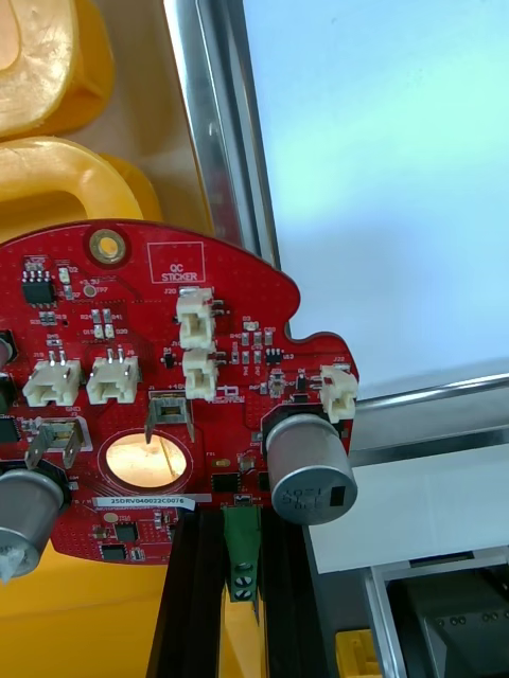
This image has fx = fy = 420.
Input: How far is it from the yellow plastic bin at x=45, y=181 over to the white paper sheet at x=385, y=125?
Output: Approximately 0.137 m
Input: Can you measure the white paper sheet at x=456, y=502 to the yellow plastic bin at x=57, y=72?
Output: Approximately 0.306 m
